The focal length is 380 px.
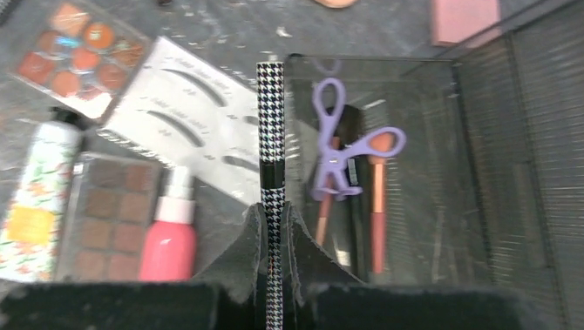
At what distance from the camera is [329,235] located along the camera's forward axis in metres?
0.308

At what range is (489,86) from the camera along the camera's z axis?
26.3 centimetres

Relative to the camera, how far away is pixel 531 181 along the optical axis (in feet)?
0.794

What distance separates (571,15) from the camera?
0.687 feet

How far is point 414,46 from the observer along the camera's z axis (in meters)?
0.354

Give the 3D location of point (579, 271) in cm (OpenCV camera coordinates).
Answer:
(16.7, 6.2, 22.2)

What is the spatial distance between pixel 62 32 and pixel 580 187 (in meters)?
0.339

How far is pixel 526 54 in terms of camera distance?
23.5 centimetres

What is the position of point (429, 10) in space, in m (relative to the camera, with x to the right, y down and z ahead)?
(0.131, -0.148, 0.364)

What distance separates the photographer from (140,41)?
0.874 feet

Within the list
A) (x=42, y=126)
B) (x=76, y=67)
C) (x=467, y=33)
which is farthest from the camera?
(x=467, y=33)

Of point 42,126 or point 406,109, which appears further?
point 406,109

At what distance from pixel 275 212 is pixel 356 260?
20.5 cm

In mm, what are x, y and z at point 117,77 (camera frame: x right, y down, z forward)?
(-123, -61, 261)

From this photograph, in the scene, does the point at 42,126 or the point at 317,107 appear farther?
the point at 317,107

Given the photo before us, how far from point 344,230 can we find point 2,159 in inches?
9.91

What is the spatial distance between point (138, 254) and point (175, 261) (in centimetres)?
3.4

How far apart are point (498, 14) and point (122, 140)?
366mm

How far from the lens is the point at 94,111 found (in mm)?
256

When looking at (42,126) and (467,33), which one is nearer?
(42,126)

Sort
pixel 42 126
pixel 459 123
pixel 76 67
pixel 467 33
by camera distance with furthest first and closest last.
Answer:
pixel 467 33, pixel 459 123, pixel 76 67, pixel 42 126

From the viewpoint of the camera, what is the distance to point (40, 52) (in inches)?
9.80

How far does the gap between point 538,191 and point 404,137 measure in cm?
12.2
